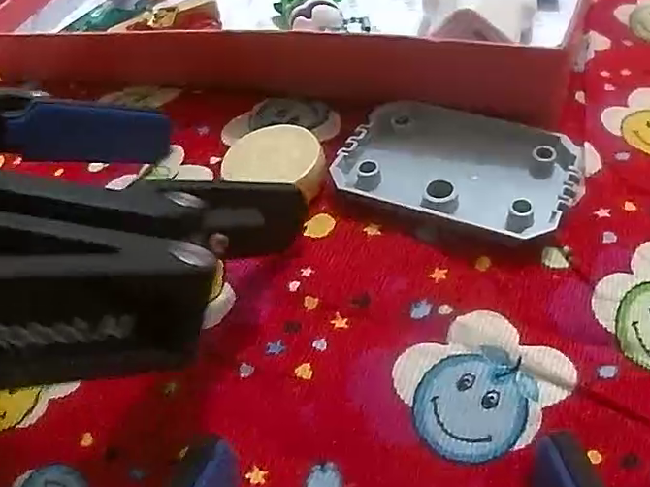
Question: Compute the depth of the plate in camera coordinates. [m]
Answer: about 0.166 m

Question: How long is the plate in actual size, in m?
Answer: about 0.070 m

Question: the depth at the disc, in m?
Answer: about 0.170 m

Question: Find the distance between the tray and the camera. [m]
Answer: about 0.189 m

